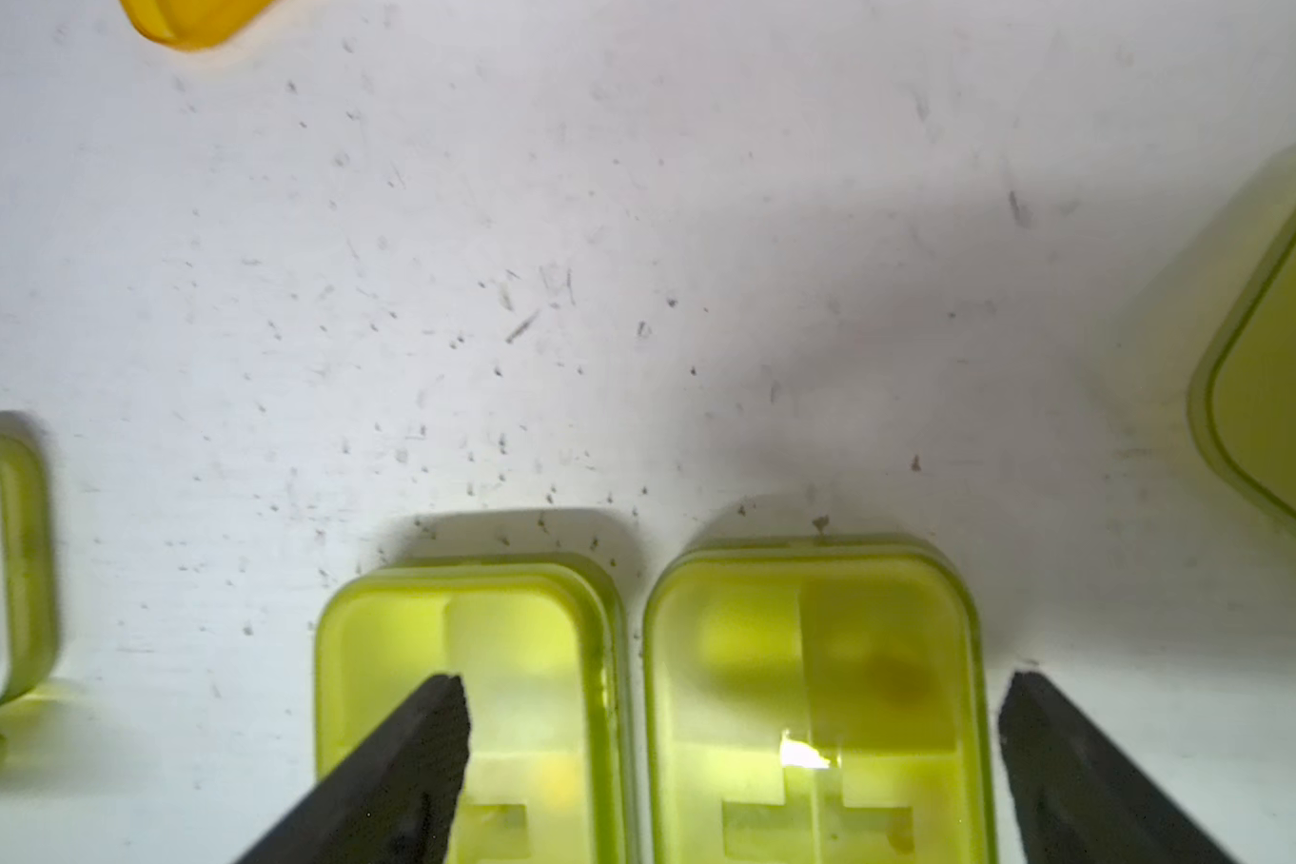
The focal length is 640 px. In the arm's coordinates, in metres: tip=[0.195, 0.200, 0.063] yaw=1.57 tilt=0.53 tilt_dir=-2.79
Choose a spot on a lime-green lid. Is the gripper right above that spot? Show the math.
Lime-green lid: pixel (813, 652)
Spot straight below the gripper: (775, 611)
Error right in the picture ~ 0.008 m
Error up in the picture ~ -0.007 m
Picture right, in the arm's axes = (cos(yaw), sin(yaw)) = (cos(1.57), sin(1.57)) = (0.001, 1.000)
Picture up, in the arm's axes = (-sin(yaw), cos(yaw)) = (-1.000, 0.001)
Move = error right * picture right + error up * picture up = 0.008 * (0.001, 1.000) + (-0.007) * (-1.000, 0.001) = (0.007, 0.008) m
Target = tip + move = (0.195, 0.200) + (0.007, 0.008) = (0.202, 0.208) m
Length of the move = sqrt(0.007**2 + 0.008**2) = 0.011 m
Lined up (within 0.02 m)? 0.011 < 0.02, so yes
